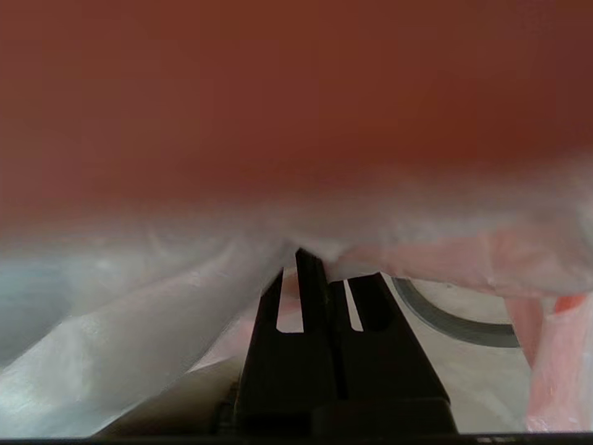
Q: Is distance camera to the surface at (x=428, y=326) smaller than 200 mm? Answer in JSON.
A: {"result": false}
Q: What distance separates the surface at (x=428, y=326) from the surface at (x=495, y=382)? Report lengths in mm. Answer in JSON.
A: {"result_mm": 120}
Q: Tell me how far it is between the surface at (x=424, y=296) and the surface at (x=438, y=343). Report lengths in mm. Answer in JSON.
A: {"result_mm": 70}
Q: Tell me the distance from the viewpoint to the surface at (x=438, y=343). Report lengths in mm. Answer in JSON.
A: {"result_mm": 445}
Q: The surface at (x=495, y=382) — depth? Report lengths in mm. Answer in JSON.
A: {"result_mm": 467}
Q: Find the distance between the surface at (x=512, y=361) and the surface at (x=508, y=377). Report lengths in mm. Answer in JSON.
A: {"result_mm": 27}
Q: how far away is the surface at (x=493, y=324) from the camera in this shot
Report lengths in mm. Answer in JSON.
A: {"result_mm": 428}
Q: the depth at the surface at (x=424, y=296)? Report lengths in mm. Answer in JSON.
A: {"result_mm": 415}
